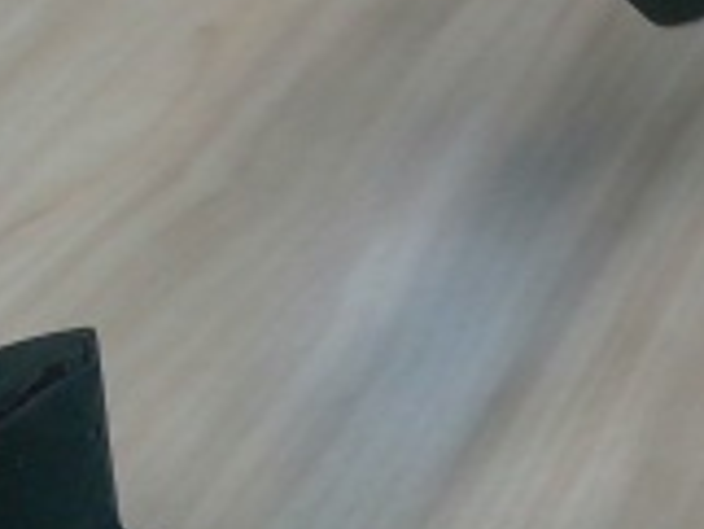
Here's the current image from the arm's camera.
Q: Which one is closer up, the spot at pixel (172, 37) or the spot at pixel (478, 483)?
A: The spot at pixel (478, 483).
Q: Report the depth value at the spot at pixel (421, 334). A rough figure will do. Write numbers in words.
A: Twenty-four centimetres.
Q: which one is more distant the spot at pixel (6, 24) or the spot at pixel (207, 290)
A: The spot at pixel (6, 24).
